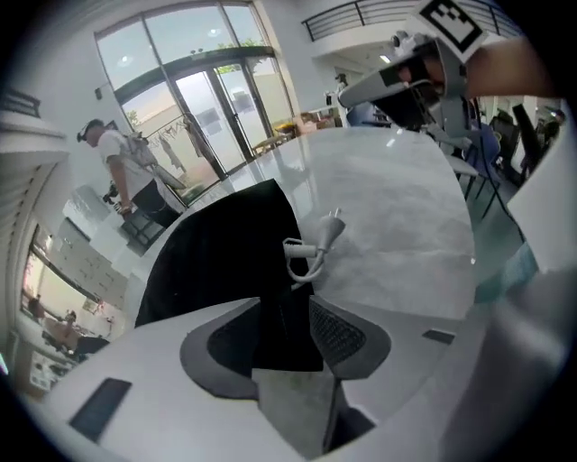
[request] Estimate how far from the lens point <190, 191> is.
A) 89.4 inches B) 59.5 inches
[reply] A) 89.4 inches
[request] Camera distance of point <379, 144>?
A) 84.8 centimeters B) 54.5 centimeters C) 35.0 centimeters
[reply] C) 35.0 centimeters
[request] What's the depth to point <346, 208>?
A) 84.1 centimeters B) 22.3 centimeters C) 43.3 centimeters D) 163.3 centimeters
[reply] B) 22.3 centimeters
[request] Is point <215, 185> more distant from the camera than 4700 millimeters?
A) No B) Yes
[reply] A) No
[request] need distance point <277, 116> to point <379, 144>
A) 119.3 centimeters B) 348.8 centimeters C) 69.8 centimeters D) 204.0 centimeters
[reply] B) 348.8 centimeters
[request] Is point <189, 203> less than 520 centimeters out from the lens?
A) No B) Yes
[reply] B) Yes
